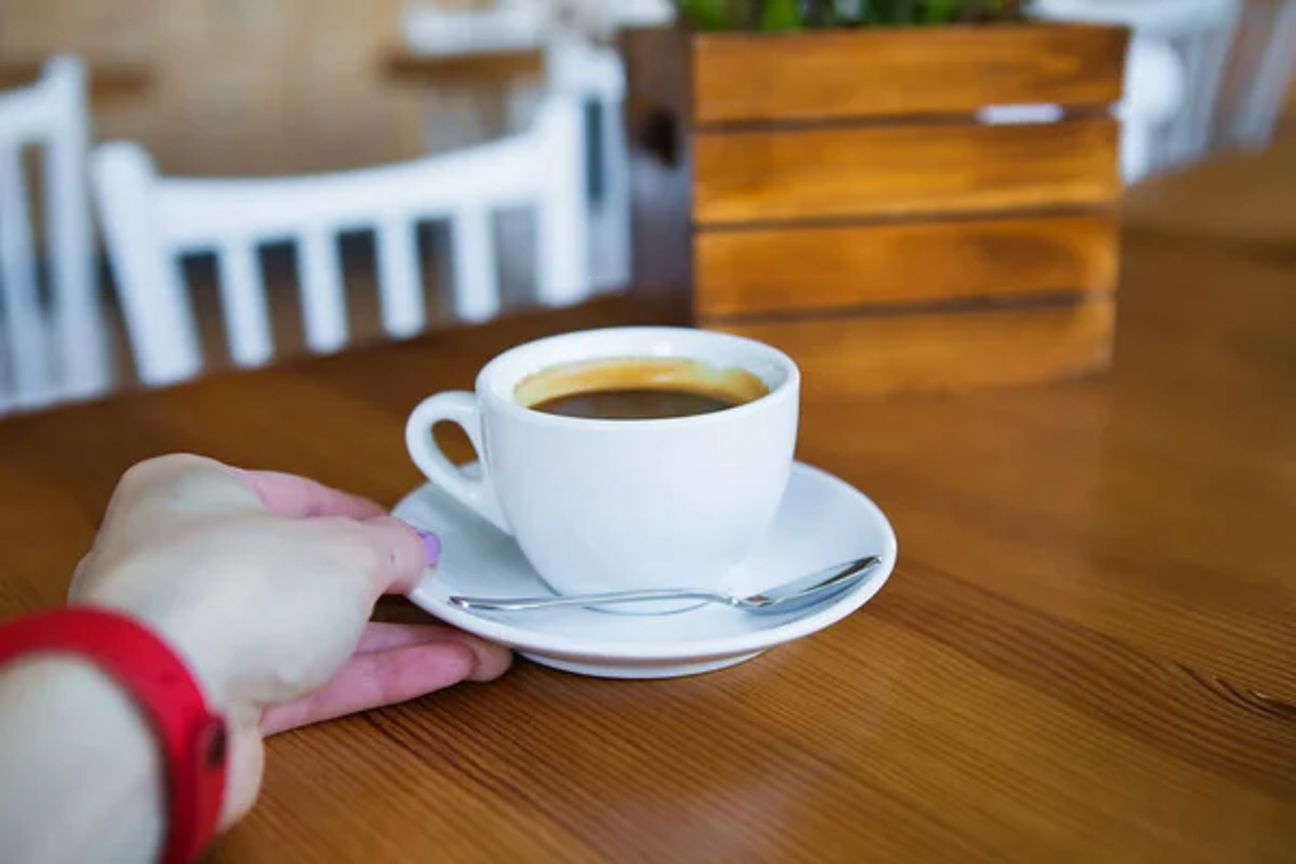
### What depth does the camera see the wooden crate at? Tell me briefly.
932 millimetres, roughly.

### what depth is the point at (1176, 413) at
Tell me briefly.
The point at (1176, 413) sits about 925 millimetres away.

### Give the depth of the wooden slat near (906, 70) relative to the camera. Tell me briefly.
That's 914 millimetres.

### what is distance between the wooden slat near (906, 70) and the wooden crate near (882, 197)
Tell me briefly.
I get 61 millimetres.

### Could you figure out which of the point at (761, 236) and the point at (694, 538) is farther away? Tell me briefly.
The point at (761, 236) lies farther out.

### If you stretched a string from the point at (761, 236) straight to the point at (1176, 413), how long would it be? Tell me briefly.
Around 212 millimetres, point to point.

